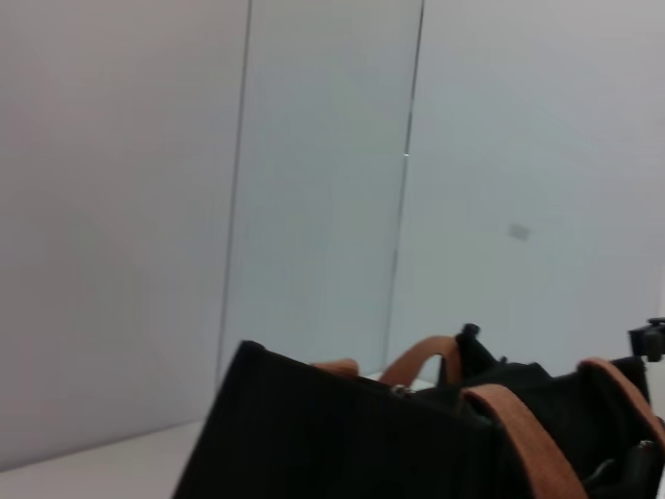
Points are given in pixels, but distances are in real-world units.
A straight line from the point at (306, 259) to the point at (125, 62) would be 395 mm long.
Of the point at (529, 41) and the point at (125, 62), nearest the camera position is the point at (125, 62).
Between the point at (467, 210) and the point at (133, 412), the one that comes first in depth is the point at (133, 412).
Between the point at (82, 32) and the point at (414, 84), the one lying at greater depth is the point at (414, 84).
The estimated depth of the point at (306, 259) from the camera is 949 mm.
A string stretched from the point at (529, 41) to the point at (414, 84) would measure 194 mm.
